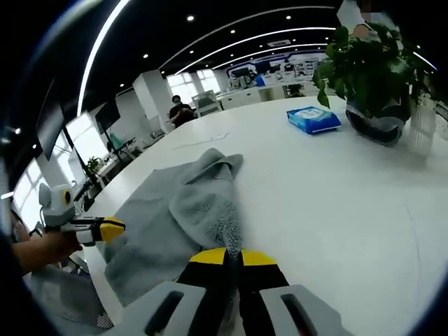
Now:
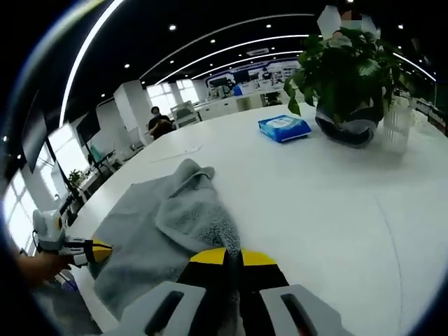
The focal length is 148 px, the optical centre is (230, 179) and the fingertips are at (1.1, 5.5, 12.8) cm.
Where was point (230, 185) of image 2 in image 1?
[254, 174]
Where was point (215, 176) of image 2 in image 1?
[243, 164]
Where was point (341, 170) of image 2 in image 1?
[369, 168]
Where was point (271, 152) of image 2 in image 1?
[300, 143]
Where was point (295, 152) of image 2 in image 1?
[323, 146]
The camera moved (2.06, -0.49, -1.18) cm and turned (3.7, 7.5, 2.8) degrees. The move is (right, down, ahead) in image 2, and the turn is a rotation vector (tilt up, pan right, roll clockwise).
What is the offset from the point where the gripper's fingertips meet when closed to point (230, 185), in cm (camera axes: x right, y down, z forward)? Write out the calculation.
In image 1: (254, 174)
Lens distortion: small
Without the rotation = (254, 174) rotated by (-3.7, -7.5, -2.8) degrees = (234, 183)
Shift in x = 234 - 230 = 4 px, too small to triangulate
Estimated depth ≈ 28.8 cm
Right of the camera = (x - centre x) * depth / focal length = (230 - 230) * 28.8 / 148 = 0.0 cm
Down from the camera = (y - centre y) * depth / focal length = (185 - 179) * 28.8 / 148 = 1.2 cm
Offset = (right, down, depth) - fingertips = (0.0, 1.2, 28.8) - (1.1, 5.5, 12.8) = (-1.1, -4.3, 16.0) cm
Between the fingers? no
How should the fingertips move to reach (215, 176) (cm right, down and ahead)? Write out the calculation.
In image 1: (243, 164)
Lens distortion: small
Without the rotation = (243, 164) rotated by (-3.7, -7.5, -2.8) degrees = (223, 174)
Shift in x = 223 - 215 = 8 px, too small to triangulate
Estimated depth ≈ 33.1 cm
Right of the camera ≈ -3.4 cm
Down from the camera ≈ -0.5 cm
Offset = (right, down, depth) - fingertips = (-3.4, -0.5, 33.1) - (1.1, 5.5, 12.8) = (-4.5, -6.0, 20.3) cm
Between the fingers? no
